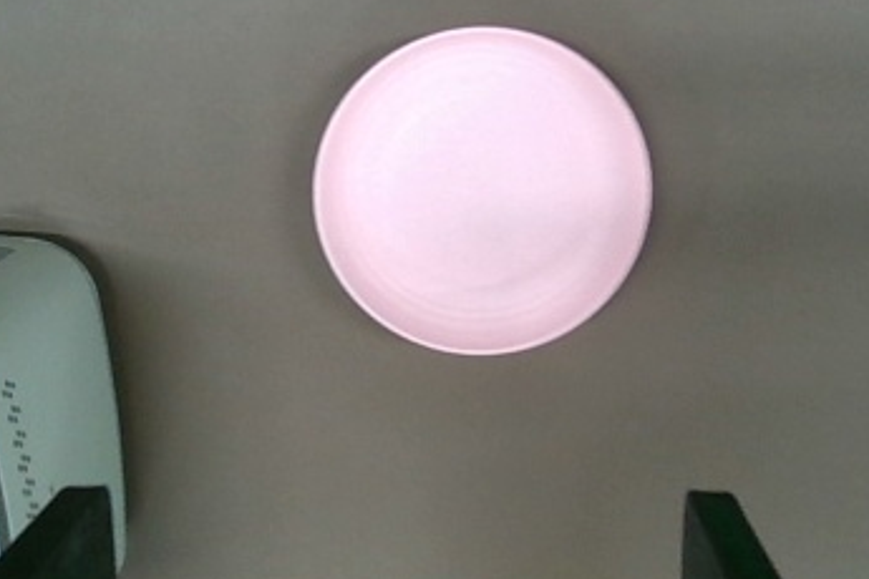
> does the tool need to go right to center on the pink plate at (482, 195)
Yes
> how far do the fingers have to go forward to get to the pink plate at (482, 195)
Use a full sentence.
Along the gripper's pointing direction, the pink plate at (482, 195) lies ahead of the fingertips by 44.0 centimetres.
